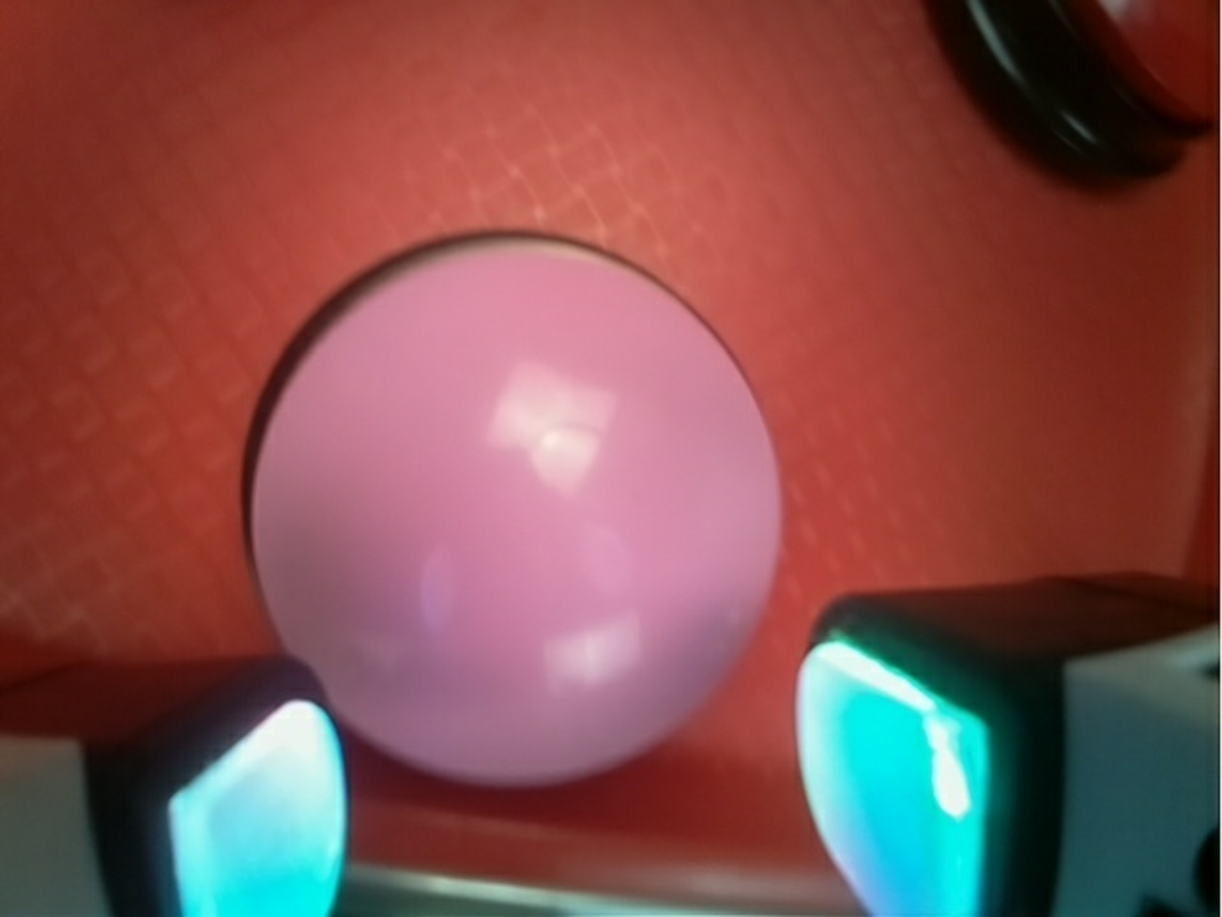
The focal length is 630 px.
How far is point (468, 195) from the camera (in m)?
0.110
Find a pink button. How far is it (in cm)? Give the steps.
Pixel: (516, 488)
Endpoints: (370, 739), (658, 284)
Apparent span = √((658 - 370)² + (739 - 284)²) = 538 px
Actual span ≈ 7.1 cm
Distance from the camera = focal length · actual span / apparent span = 630 · 7.1 / 538 = 8.3 cm
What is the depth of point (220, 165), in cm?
10.2
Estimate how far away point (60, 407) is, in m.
0.100
